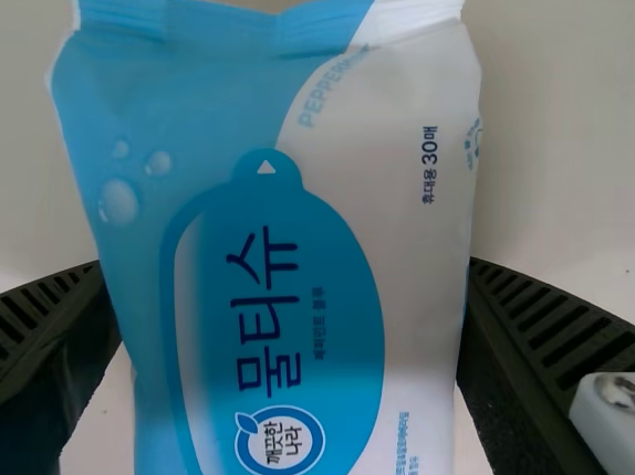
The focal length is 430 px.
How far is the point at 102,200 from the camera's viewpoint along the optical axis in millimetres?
77

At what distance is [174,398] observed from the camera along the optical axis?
0.085m

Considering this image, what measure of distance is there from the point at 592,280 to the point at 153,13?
0.145 m

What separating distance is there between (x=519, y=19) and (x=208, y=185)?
0.098m

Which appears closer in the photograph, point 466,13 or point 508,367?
point 508,367

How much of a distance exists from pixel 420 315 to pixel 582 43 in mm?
92

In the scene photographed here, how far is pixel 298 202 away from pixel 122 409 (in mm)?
117

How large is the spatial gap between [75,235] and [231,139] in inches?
3.28

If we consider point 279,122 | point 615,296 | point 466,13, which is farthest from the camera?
point 615,296

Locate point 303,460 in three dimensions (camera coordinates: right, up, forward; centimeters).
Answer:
(-0.3, -4.6, 8.9)

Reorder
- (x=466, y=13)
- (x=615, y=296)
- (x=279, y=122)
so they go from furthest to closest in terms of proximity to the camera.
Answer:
(x=615, y=296)
(x=466, y=13)
(x=279, y=122)

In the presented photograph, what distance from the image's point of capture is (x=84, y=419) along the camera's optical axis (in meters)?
0.150

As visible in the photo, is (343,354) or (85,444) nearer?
(343,354)

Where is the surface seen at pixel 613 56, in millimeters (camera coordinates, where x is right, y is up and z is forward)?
(82, 50, 120)

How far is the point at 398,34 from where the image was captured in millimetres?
83

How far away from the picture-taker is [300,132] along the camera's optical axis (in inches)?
2.98

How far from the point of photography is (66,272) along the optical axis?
0.103m

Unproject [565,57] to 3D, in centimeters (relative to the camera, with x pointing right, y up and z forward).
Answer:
(6.9, 5.0, 12.0)

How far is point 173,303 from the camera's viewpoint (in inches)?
3.16

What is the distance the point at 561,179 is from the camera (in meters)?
0.129

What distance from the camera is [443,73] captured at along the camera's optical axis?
0.080 meters

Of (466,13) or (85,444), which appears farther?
(85,444)
